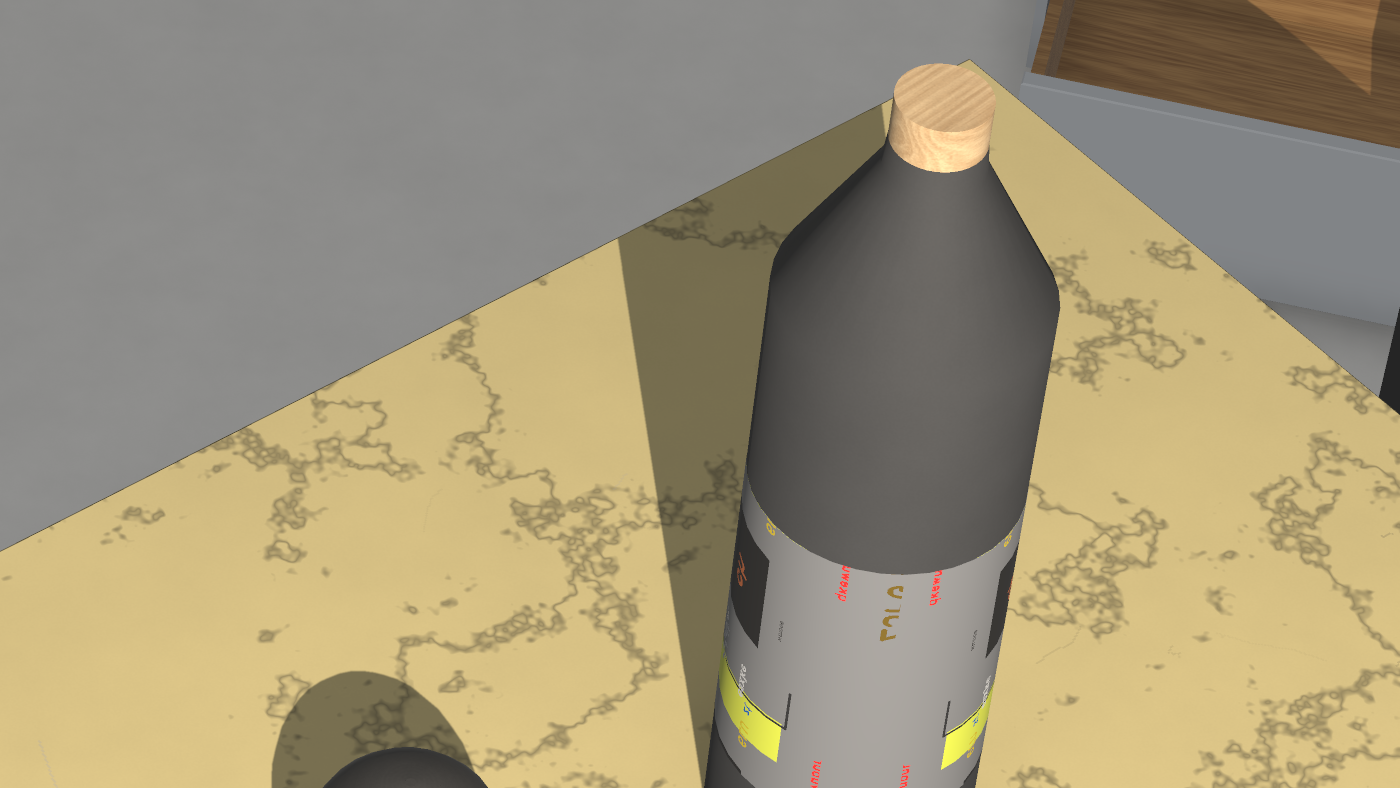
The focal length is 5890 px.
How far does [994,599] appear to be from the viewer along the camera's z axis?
1833mm

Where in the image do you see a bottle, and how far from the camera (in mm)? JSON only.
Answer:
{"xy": [887, 465], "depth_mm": 1766}

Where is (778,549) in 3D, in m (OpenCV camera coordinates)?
(0.024, 0.048, 1.813)

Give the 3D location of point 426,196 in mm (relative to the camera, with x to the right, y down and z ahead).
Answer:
(-162, -117, 3493)

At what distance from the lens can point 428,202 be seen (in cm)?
348.9

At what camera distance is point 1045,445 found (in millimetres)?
2065

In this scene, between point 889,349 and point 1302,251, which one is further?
point 1302,251

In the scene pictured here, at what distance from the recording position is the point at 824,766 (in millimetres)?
1862

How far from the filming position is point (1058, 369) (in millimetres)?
2093

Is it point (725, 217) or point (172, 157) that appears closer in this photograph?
point (725, 217)

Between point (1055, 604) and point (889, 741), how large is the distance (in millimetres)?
173

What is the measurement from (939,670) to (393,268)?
163.8 cm

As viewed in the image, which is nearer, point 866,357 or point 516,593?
point 866,357

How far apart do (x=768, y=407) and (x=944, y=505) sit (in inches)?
2.41

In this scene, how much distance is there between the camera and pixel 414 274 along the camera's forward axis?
344.5 centimetres

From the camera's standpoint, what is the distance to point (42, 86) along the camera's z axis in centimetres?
353.3

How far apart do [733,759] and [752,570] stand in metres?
0.085

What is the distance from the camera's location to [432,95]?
3557 mm
